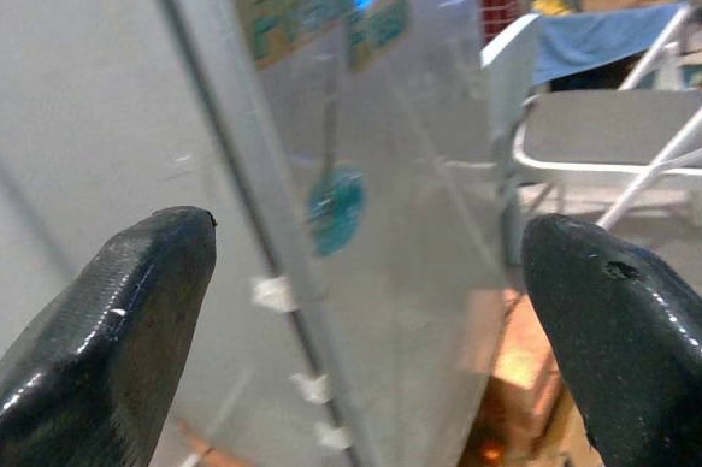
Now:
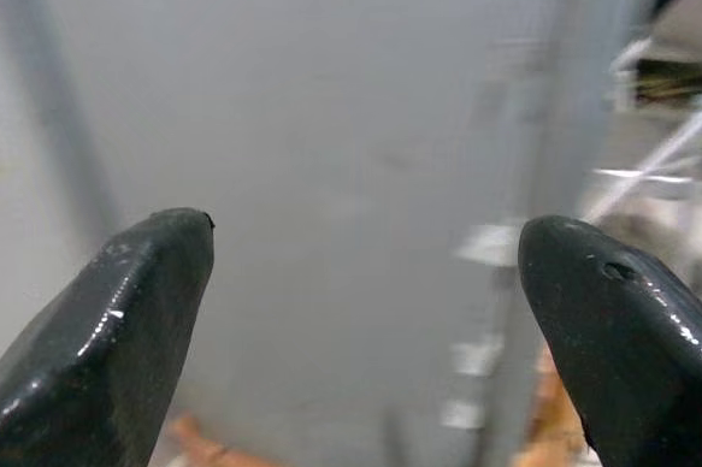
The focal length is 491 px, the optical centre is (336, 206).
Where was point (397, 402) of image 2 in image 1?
[291, 413]
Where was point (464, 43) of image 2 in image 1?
[190, 117]
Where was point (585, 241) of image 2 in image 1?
on the gripper
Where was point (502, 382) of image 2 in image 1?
[352, 405]
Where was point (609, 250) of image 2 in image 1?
on the gripper
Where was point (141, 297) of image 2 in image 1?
on the gripper
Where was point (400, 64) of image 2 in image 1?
[162, 133]
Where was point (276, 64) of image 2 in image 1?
[99, 132]
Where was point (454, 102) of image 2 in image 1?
[206, 164]
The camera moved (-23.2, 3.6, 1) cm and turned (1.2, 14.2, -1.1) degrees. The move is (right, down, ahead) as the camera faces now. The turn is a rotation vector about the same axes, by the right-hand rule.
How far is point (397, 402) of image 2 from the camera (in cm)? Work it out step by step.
Match in image 1: (291, 413)
Lens distortion: small
Without the rotation = (291, 413) rotated by (-1.2, -14.2, 1.1) degrees = (157, 435)
Parallax in x = 157 - 397 = -240 px
Pixels from centre = 157 - 336 = -179 px
Depth = (focal length * move right - pixels from centre * move ahead) / parallax = (491 * (-23.2) - (-179) * 1) / (-240) = (-11391.2 - (-179)) / (-240) = -11212.2 / (-240) = 46.7 cm
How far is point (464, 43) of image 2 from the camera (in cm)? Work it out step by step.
Match in image 1: (190, 117)
Lens distortion: small
Without the rotation = (190, 117) rotated by (-1.2, -14.2, 1.1) degrees = (47, 114)
Parallax in x = 47 - 464 = -417 px
Pixels from centre = 47 - 336 = -289 px
Depth = (focal length * move right - pixels from centre * move ahead) / parallax = (491 * (-23.2) - (-289) * 1) / (-417) = (-11391.2 - (-289)) / (-417) = -11102.2 / (-417) = 26.6 cm
